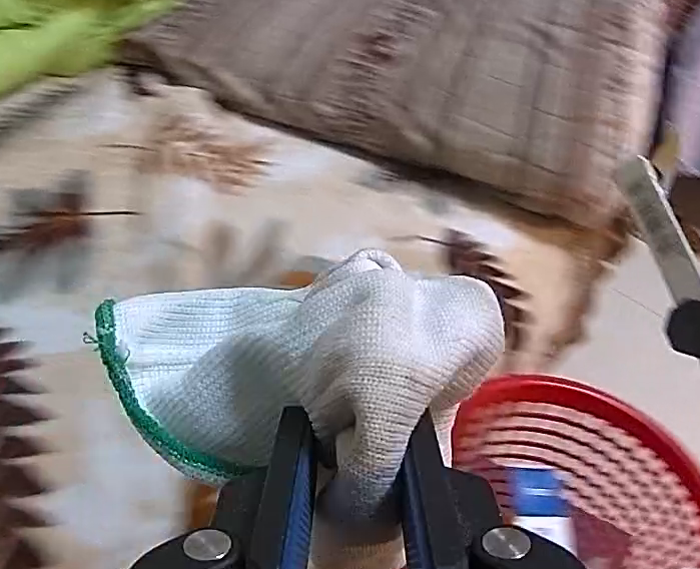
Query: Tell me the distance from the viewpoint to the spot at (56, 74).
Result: 635 millimetres
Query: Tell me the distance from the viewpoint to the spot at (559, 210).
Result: 539 millimetres
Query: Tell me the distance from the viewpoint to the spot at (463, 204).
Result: 556 millimetres
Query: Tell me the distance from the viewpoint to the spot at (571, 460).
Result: 391 millimetres
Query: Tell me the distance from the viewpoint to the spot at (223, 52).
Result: 648 millimetres
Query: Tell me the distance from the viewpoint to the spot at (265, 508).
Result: 85 millimetres
